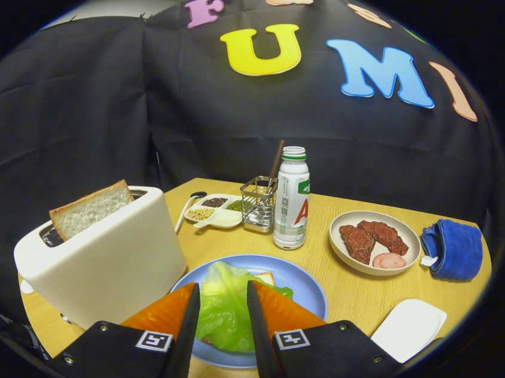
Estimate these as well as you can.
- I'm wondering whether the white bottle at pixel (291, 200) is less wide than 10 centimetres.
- Yes.
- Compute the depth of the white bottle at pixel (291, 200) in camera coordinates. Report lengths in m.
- 0.305 metres.
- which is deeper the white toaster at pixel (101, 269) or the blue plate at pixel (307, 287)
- The blue plate.
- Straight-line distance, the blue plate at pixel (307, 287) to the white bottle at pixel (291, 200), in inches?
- 6.3 inches.
